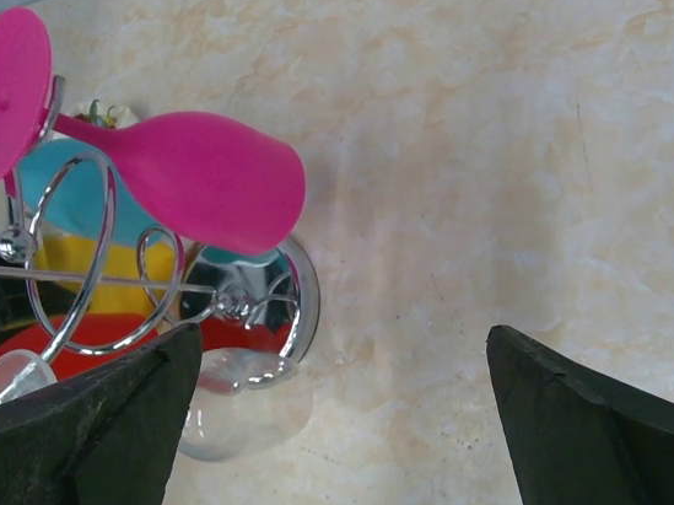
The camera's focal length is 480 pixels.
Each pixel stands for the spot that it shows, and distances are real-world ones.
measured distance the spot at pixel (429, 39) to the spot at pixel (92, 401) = 396 mm
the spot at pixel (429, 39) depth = 403 mm
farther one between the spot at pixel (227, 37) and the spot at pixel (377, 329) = the spot at pixel (227, 37)
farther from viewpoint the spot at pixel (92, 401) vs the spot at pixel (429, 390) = the spot at pixel (429, 390)
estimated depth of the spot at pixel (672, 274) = 297 mm
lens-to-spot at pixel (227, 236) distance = 290 mm
